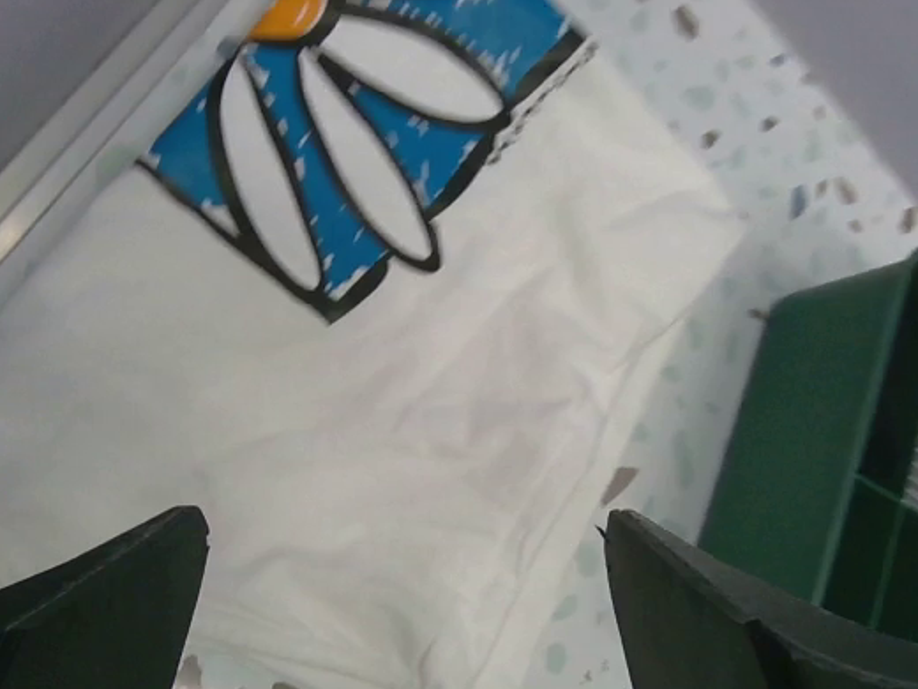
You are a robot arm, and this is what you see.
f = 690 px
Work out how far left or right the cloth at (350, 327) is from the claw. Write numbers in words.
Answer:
Left: three centimetres.
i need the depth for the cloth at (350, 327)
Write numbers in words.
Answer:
Twenty-nine centimetres.
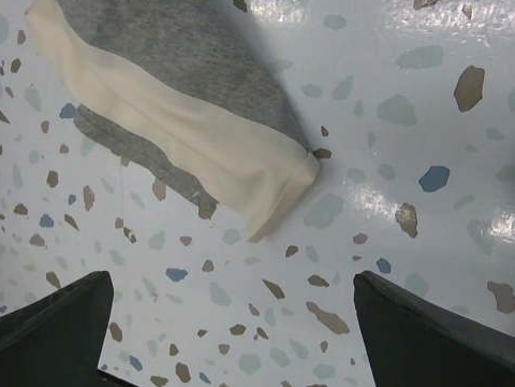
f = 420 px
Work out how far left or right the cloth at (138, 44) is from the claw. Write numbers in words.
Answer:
Left: five centimetres.
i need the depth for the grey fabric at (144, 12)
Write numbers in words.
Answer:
Twenty-two centimetres.
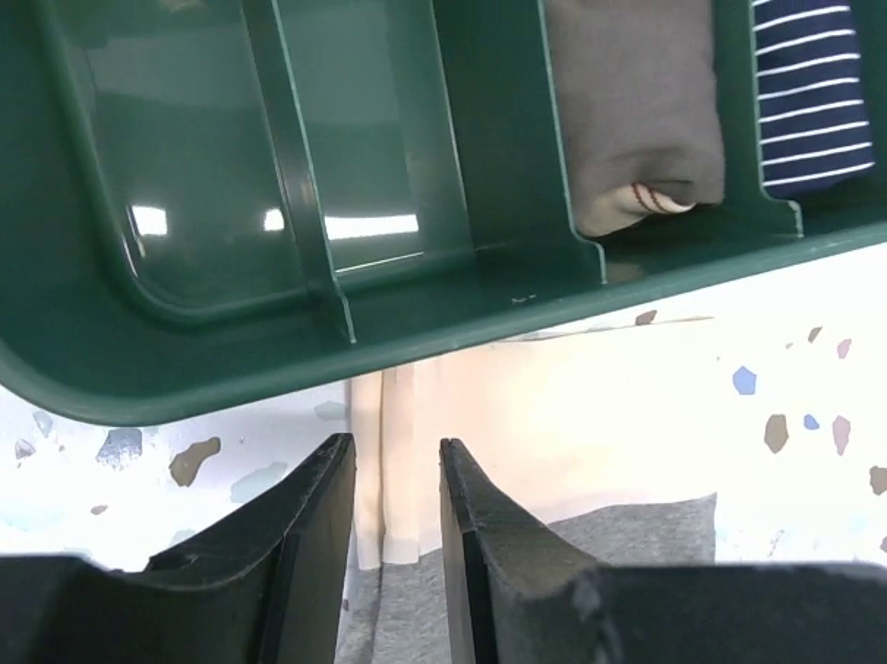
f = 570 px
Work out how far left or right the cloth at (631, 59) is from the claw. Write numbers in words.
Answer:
Right: six centimetres.
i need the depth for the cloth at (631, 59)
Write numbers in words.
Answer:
Fourteen centimetres.
